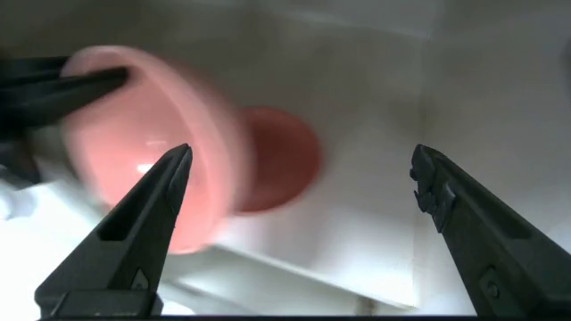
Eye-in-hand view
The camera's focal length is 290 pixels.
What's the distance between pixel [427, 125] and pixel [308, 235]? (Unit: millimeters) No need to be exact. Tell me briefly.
215 mm

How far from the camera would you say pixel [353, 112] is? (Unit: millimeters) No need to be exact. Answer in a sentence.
I'd estimate 385 mm.

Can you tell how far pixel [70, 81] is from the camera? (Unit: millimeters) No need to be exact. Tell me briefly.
About 176 mm.

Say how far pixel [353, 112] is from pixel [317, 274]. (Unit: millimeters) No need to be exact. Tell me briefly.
approx 215 mm

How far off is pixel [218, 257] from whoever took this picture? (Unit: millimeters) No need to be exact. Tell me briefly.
Roughly 546 mm from the viewpoint.

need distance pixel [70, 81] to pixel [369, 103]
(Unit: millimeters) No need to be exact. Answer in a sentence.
They're about 331 mm apart.

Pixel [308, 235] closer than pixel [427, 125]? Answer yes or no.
yes

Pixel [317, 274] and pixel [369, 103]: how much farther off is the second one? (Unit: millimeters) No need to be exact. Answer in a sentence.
It's 125 mm farther away.

